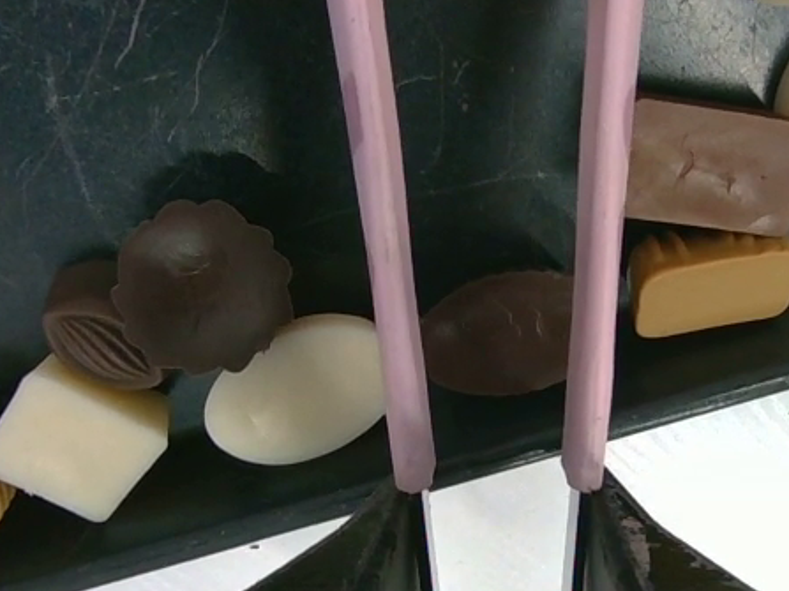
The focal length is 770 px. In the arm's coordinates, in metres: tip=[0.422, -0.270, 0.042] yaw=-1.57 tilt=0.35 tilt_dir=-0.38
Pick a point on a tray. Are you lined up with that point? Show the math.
Tray: at (13, 92)
Where the gripper would land: (499, 457)
Offset right in the image: about -0.078 m
Offset up in the image: about 0.068 m
Image right, in the arm's axes = (cos(yaw), sin(yaw)) = (cos(-1.57), sin(-1.57)) = (0.001, -1.000)
Image up, in the arm's axes = (-sin(yaw), cos(yaw)) = (1.000, 0.001)
Move = offset right * image right + offset up * image up = -0.078 * (0.001, -1.000) + 0.068 * (1.000, 0.001) = (0.068, 0.078) m
Target = tip + move = (0.422, -0.270) + (0.068, 0.078) = (0.490, -0.192) m
Length of the move = sqrt(0.068^2 + 0.078^2) = 0.103 m
Lined up (within 0.02 m)? 0.103 >= 0.02, so no
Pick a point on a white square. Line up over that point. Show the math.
White square: at (76, 441)
Where the gripper would land: (499, 457)
Offset right in the image: about -0.080 m
Offset up in the image: about 0.008 m
Image right, in the arm's axes = (cos(yaw), sin(yaw)) = (cos(-1.57), sin(-1.57)) = (0.001, -1.000)
Image up, in the arm's axes = (-sin(yaw), cos(yaw)) = (1.000, 0.001)
Move = offset right * image right + offset up * image up = -0.080 * (0.001, -1.000) + 0.008 * (1.000, 0.001) = (0.008, 0.080) m
Target = tip + move = (0.422, -0.270) + (0.008, 0.080) = (0.430, -0.190) m
Length of the move = sqrt(0.008^2 + 0.080^2) = 0.080 m
Already lined up (within 0.02 m)? 0.080 >= 0.02, so no
